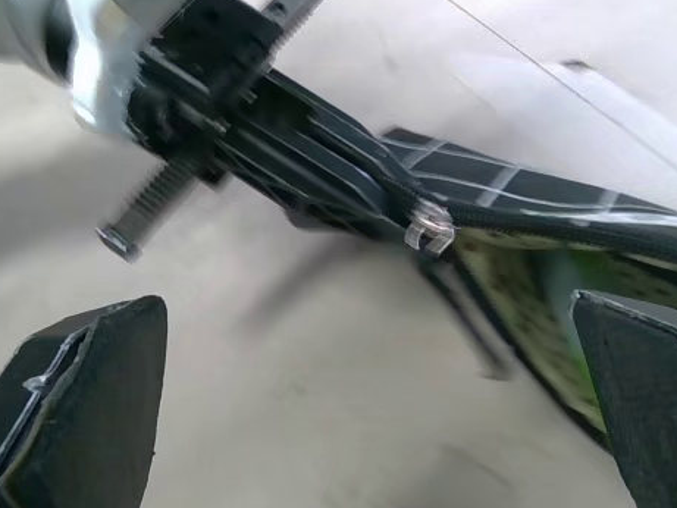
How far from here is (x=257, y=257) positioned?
9.38 inches

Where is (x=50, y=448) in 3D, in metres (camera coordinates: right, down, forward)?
(-0.030, 0.021, 0.059)

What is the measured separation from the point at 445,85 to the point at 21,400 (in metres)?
0.268

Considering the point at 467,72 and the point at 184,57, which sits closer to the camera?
the point at 184,57

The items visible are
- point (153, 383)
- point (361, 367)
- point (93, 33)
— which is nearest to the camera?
point (153, 383)

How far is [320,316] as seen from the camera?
0.721 feet

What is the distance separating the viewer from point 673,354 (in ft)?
0.252

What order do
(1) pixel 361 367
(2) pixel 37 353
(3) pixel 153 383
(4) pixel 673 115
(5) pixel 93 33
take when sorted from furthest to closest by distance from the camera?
(4) pixel 673 115, (1) pixel 361 367, (5) pixel 93 33, (3) pixel 153 383, (2) pixel 37 353

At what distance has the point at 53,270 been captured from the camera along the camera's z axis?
24.8cm

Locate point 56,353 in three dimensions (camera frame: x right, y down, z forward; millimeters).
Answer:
(-35, 12, 69)

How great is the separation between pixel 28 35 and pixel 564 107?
23.2cm

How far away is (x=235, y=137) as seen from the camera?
0.173 m

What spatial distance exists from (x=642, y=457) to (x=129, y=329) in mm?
75

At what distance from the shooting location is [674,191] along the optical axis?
249 millimetres

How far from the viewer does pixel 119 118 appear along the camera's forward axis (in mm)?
173

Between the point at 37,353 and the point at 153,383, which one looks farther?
the point at 153,383

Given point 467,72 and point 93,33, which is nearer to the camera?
point 93,33

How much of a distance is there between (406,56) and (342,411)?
19.6cm

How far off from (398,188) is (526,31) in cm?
19.6

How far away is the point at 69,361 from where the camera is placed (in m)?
0.068

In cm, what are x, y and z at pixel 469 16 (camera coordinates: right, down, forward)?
(7.2, -13.1, 32.3)

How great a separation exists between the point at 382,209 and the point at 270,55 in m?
0.056

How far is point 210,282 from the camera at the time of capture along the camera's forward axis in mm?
235
